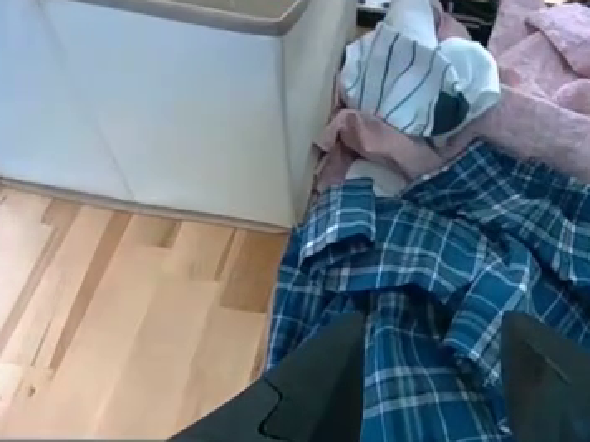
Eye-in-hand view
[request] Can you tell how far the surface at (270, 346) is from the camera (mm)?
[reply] 373 millimetres
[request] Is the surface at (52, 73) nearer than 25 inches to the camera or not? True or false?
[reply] True
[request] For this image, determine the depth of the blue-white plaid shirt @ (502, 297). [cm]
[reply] 33.3 centimetres
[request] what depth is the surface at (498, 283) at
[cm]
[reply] 34.1 centimetres
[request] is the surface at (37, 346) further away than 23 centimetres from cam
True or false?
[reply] True
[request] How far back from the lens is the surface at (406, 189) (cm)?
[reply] 45.5 centimetres
